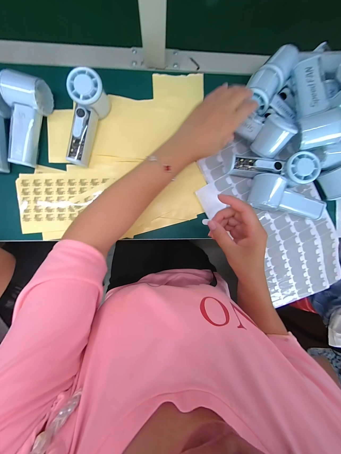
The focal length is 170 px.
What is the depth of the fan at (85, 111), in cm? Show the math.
Opposite edges: (86, 67), (86, 167)
Physical span ≈ 18.5 cm
Span in the image = 167 − 67 = 100 px
Distance from the camera = focal length × physical span / span in the image = 170 × 18.5 / 100 = 31.4 cm
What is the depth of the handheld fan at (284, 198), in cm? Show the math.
Opposite edges: (250, 190), (326, 204)
Physical span ≈ 15.5 cm
Span in the image = √((326 − 250)² + (204 − 190)²) = 77 px
Distance from the camera = focal length × physical span / span in the image = 170 × 15.5 / 77 = 34.2 cm
